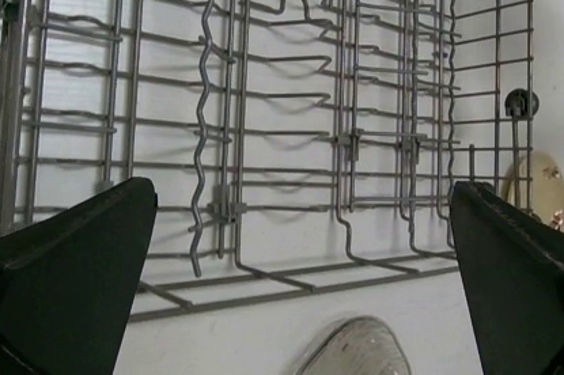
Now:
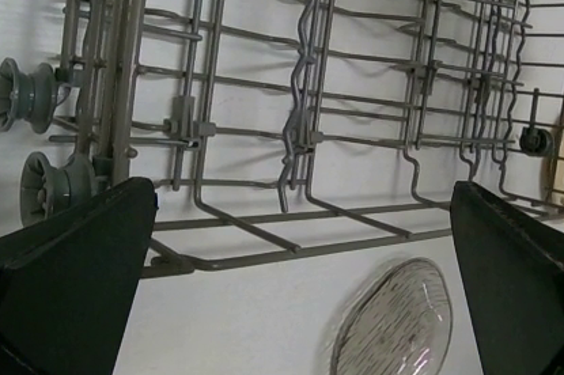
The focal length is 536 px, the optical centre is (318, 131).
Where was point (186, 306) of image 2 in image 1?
[121, 374]
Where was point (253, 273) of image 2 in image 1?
[189, 340]
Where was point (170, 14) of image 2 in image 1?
[85, 113]
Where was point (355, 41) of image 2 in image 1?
[272, 119]
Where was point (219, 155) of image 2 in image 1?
hidden
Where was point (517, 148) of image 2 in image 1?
hidden
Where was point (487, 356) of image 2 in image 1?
on the gripper
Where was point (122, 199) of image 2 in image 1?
on the gripper
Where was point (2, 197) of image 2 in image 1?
out of view
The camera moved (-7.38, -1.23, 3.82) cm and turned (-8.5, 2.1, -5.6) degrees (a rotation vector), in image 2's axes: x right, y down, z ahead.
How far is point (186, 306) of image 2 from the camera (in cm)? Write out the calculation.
In image 1: (121, 374)
Lens distortion: small
Corrected for the turn = (121, 374) rotated by (8.5, -2.1, 5.6) degrees = (91, 266)
Parallax in x = 91 − 186 = -95 px
Pixels from centre = 91 − 318 = -227 px
Depth = (focal length × move right − pixels from centre × move ahead) ÷ parallax = (536 × (-7.38) − (-227) × 3.82) ÷ (-95) = (-3955.68 − (-867.14)) ÷ (-95) = -3088.54 ÷ (-95) = 32.5 cm
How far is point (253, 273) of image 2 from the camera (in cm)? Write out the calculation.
In image 1: (189, 340)
Lens distortion: small
Corrected for the turn = (189, 340) rotated by (8.5, -2.1, 5.6) degrees = (159, 241)
Parallax in x = 159 − 253 = -94 px
Pixels from centre = 159 − 318 = -159 px
Depth = (focal length × move right − pixels from centre × move ahead) ÷ parallax = (536 × (-7.38) − (-159) × 3.82) ÷ (-94) = (-3955.68 − (-607.38)) ÷ (-94) = -3348.3 ÷ (-94) = 35.6 cm
